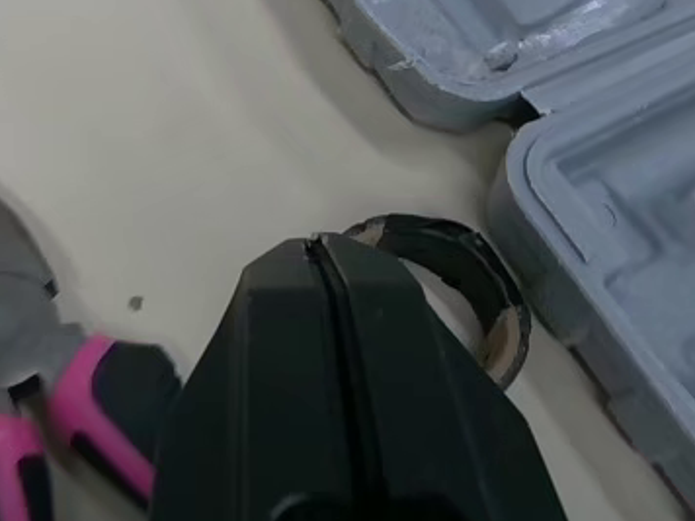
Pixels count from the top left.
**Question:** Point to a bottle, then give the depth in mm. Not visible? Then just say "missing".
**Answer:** missing

**Question:** Give me the depth of the roll. In mm, please. Not visible? Then just say "missing".
**Answer:** 171

**Question:** Point (557, 223) is how far from point (528, 387) in mm?
**Answer:** 35

